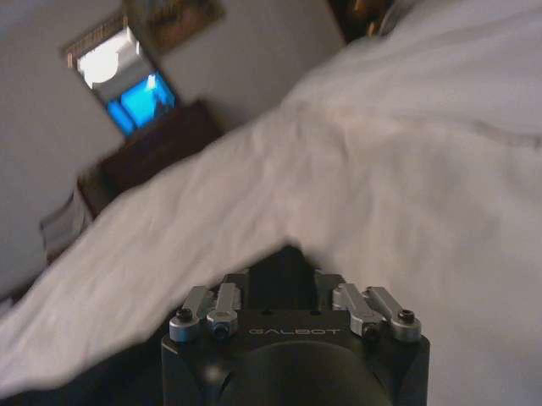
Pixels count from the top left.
Can you tell if the spot at (257, 173) is closer to the camera than the spot at (433, 26)? (yes/no) -> no
The spot at (139, 39) is how far from the camera? Write numbers in words. -> three hundred twenty-three centimetres
Give me the depth of the spot at (356, 254). Write numbers in words. -> thirty-nine centimetres
How far does the camera sit from the spot at (63, 128)? Write numbers in words. -> three hundred forty-three centimetres
Camera distance of the spot at (435, 139)? Write numbers in words. -> fifty centimetres
Is the gap between the camera and the spot at (141, 240) smaller than 51 centimetres? (yes/no) -> no
The spot at (139, 39) and the spot at (63, 128): distance? Write numbers in words. -> one hundred twenty-two centimetres
how far the spot at (356, 254) from the spot at (433, 26)
Write numbers in words. -> fifty-seven centimetres
